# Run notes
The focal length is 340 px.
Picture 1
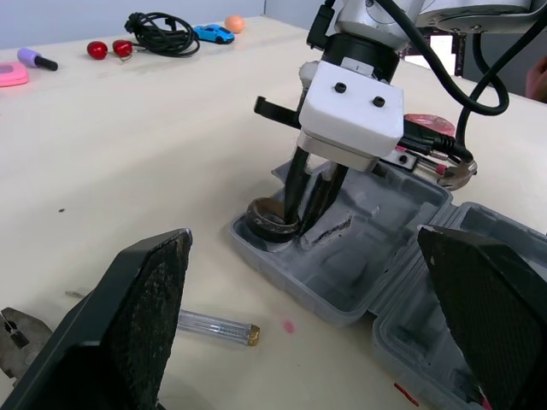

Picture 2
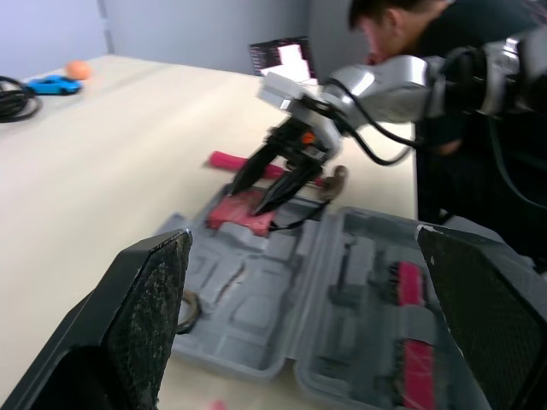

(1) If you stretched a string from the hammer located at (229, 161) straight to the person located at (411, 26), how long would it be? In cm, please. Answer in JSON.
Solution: {"result_cm": 66.8}
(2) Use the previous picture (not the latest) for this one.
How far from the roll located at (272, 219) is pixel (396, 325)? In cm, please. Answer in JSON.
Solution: {"result_cm": 11.0}
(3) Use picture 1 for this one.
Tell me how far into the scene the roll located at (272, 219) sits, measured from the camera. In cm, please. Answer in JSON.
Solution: {"result_cm": 25.3}
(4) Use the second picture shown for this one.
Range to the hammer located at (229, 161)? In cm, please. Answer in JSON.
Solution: {"result_cm": 44.2}
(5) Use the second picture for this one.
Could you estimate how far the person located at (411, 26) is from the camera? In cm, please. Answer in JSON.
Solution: {"result_cm": 82.1}
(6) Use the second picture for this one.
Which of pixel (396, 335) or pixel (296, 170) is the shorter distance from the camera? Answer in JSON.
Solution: {"result": "pixel (396, 335)"}
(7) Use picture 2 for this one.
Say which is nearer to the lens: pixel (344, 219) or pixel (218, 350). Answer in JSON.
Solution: {"result": "pixel (218, 350)"}
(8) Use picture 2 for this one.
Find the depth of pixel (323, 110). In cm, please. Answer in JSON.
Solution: {"result_cm": 29.7}
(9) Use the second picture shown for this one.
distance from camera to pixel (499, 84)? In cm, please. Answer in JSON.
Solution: {"result_cm": 29.9}
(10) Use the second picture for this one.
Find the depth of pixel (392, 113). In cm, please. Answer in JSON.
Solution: {"result_cm": 34.0}
